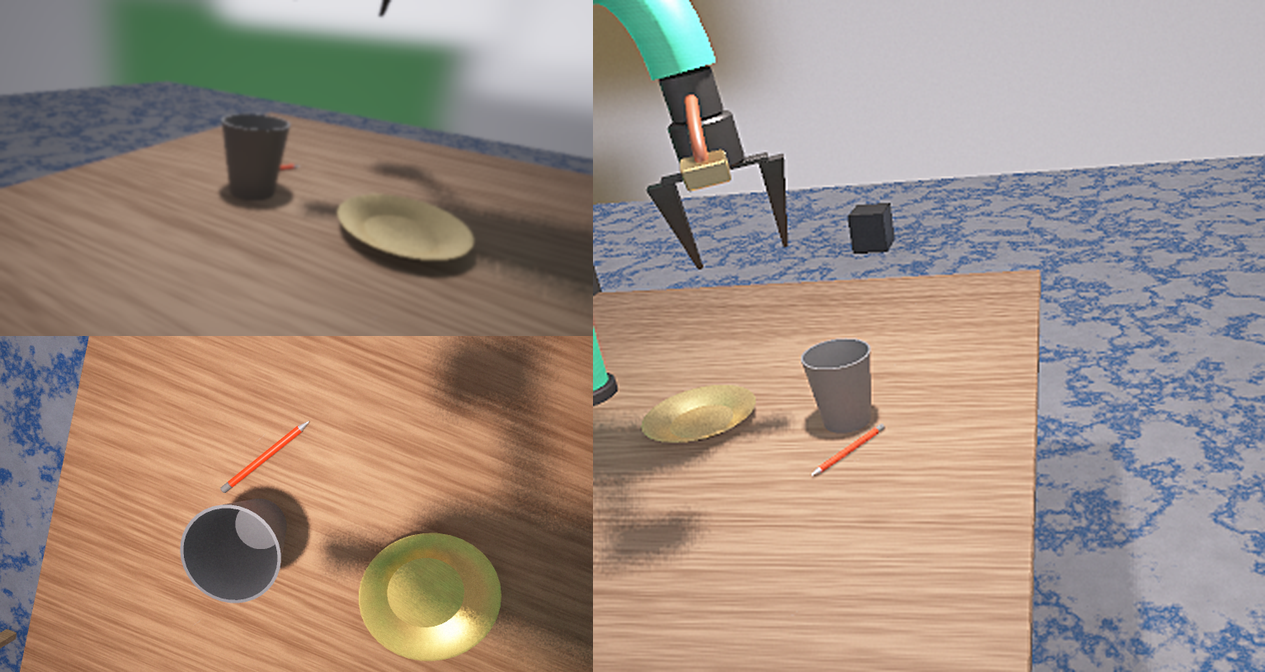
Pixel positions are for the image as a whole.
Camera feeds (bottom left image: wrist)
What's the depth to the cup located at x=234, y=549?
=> 36.9 centimeters.
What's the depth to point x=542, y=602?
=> 35.3 centimeters.
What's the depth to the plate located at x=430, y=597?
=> 36.8 centimeters.
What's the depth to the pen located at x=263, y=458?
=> 36.1 centimeters.
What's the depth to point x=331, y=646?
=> 40.5 centimeters.
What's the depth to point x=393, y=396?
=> 33.4 centimeters.
